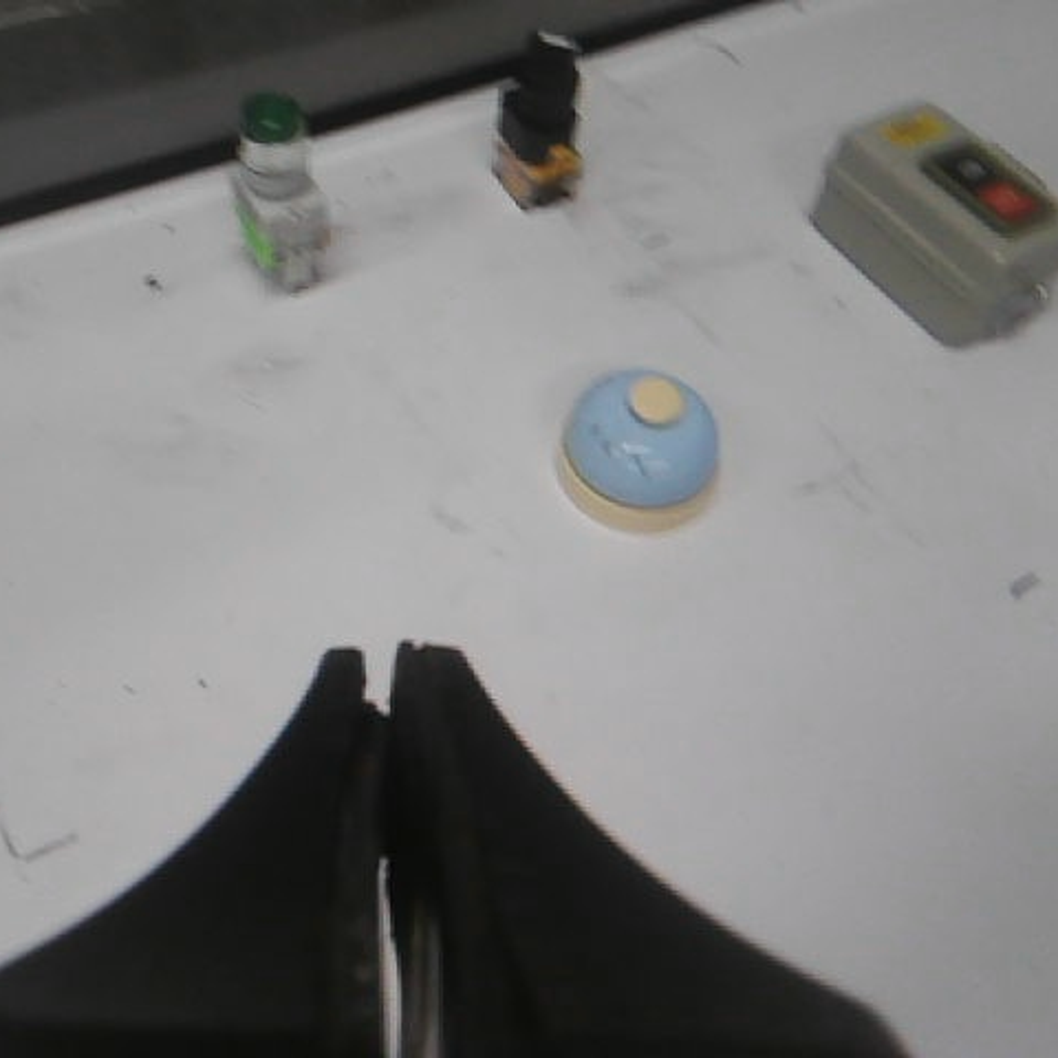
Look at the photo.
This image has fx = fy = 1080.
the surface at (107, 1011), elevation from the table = 282 mm
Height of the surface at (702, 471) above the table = 26 mm
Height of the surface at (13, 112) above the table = 56 mm
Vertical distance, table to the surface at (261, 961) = 278 mm
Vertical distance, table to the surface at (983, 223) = 52 mm
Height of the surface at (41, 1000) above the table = 281 mm
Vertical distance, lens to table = 345 mm
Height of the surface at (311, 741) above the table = 251 mm
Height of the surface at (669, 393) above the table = 43 mm
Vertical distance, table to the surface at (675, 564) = 0 mm
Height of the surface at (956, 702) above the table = 0 mm
